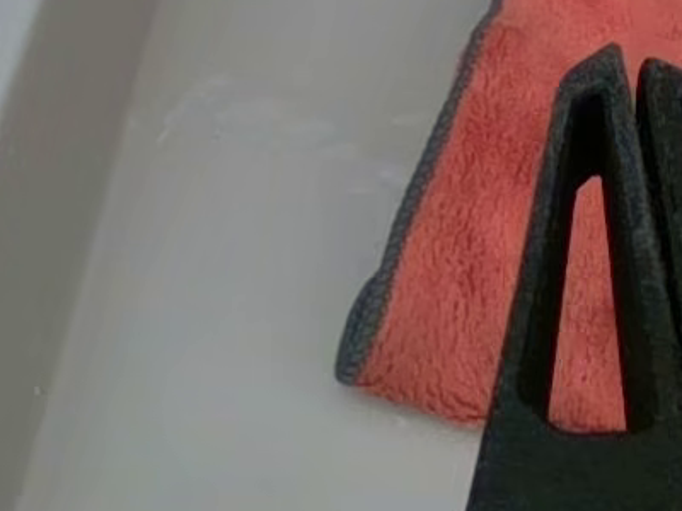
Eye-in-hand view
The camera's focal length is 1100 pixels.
Q1. How far is the spot at (x=55, y=263) from me, looking through this camera?
Options: 23.1 inches | 44.3 inches | 12.1 inches | 84.9 inches
A1. 12.1 inches

Q2. Give me the depth of the spot at (x=234, y=259).
Options: 2.7 inches | 5.7 inches | 12.3 inches
A2. 12.3 inches

Q3. Estimate the distance between the camera and the spot at (x=546, y=57).
Options: 10.5 inches | 25.9 inches | 16.5 inches | 6.7 inches
A3. 10.5 inches

Q4. Estimate the camera's range to the spot at (x=275, y=501).
Options: 5.5 inches | 11.3 inches
A4. 11.3 inches

Q5. How much distance lies between the spot at (x=19, y=91) and the spot at (x=290, y=363), point to point?
Options: 2.5 inches | 5.8 inches | 1.6 inches | 3.8 inches
A5. 3.8 inches

Q6. Estimate depth: the spot at (x=29, y=133).
Options: 23.3 inches | 11.5 inches
A6. 11.5 inches

Q7. The spot at (x=29, y=133) and the spot at (x=275, y=501): distance?
Options: 4.3 inches | 0.9 inches | 9.3 inches | 2.0 inches
A7. 4.3 inches

